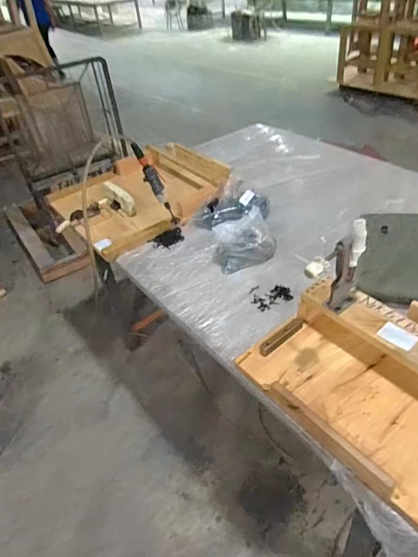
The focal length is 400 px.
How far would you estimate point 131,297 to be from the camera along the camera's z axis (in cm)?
207.0

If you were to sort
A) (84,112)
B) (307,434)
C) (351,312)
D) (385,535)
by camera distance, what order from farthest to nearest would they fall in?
(84,112), (351,312), (307,434), (385,535)

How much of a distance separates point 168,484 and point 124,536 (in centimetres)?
21.1

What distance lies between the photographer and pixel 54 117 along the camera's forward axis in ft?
7.910

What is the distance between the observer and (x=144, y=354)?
1986 mm

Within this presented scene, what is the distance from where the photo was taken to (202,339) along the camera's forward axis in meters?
1.044

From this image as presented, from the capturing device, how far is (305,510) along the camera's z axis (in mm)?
1396

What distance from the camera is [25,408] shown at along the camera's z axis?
180.3 cm

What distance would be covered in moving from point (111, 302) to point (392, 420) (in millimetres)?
1541

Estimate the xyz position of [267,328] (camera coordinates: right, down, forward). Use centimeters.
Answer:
(15.4, 13.3, 105.5)

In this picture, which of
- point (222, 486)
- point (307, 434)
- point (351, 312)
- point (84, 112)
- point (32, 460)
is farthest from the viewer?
point (84, 112)

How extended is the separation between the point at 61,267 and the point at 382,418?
2.181 meters

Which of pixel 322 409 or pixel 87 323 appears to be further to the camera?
pixel 87 323

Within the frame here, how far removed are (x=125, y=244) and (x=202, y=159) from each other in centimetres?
56.0

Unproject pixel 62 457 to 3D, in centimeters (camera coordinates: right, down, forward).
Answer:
(-58.8, 71.9, 164.2)

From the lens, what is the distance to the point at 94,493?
1.519 m

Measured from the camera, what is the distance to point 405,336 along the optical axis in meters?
0.834

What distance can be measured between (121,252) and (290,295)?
608 millimetres

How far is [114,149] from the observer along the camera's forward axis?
2.612 meters

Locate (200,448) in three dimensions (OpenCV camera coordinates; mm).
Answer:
(-29, 638, 1519)

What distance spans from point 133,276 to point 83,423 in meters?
0.840

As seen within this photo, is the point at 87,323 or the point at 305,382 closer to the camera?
the point at 305,382

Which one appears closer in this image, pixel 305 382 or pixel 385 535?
pixel 385 535
